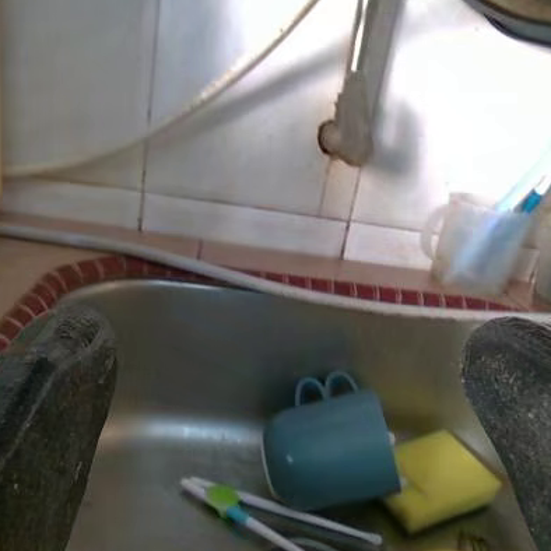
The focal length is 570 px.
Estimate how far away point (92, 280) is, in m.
0.42
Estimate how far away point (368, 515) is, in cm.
44.0
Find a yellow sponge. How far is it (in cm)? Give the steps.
Pixel: (449, 483)
Edges: (421, 437), (452, 517)
Apparent size = √((452 − 421)² + (517 − 437)²) = 86 px
Actual size ≈ 7.1 cm
Depth = focal length × actual size ÷ apparent size = 570 × 7.1 ÷ 86 = 47.1 cm
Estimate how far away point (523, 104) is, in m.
0.49
